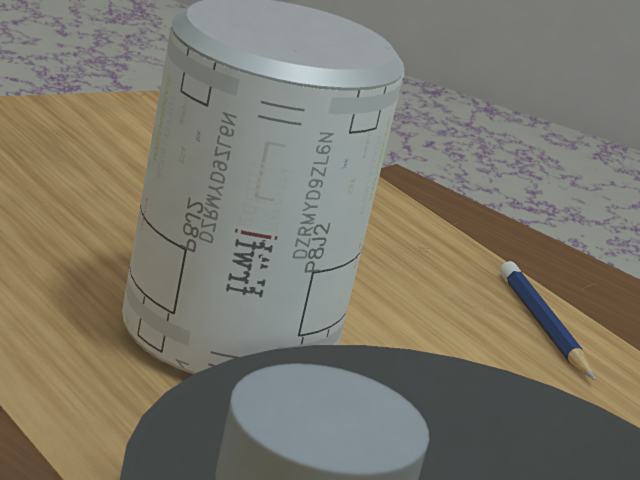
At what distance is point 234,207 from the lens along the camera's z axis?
1.480 ft

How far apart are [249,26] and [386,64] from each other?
0.145 ft

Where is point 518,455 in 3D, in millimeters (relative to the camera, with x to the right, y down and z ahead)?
(61, 66, 457)

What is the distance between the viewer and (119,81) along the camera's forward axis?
3.499 metres

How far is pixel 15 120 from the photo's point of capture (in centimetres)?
65.1

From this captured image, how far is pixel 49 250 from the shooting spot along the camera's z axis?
543 millimetres

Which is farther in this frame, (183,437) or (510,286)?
(510,286)

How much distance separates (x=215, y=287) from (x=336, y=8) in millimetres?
3623

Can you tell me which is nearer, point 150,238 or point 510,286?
point 150,238

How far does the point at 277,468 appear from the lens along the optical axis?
21.1cm

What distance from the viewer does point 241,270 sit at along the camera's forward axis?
0.459 m

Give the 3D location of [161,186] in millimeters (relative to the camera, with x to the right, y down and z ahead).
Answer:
(-49, -17, 465)

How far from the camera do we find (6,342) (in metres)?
0.477

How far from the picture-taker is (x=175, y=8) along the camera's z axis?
4140mm

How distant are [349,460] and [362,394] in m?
0.020

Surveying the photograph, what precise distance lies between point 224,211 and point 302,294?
0.125 ft

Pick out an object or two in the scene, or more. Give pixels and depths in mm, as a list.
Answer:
- pencil [545, 317]: 564 mm

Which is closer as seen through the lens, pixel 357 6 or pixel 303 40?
pixel 303 40
